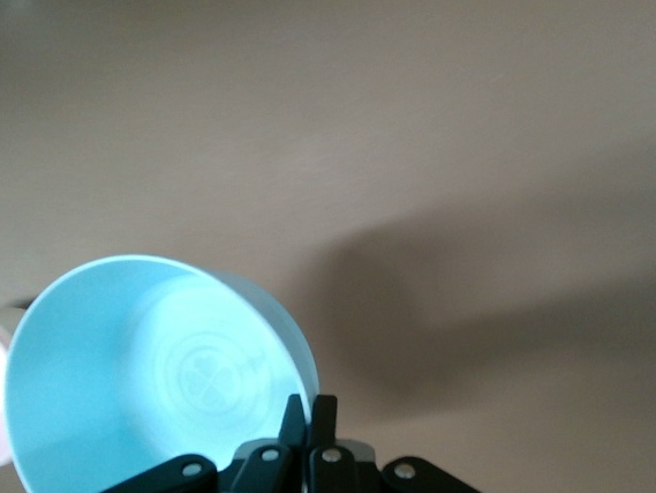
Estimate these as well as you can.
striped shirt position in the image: not visible
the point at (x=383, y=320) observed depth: 0.28 meters
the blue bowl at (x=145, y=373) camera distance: 0.20 meters
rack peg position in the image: not in view
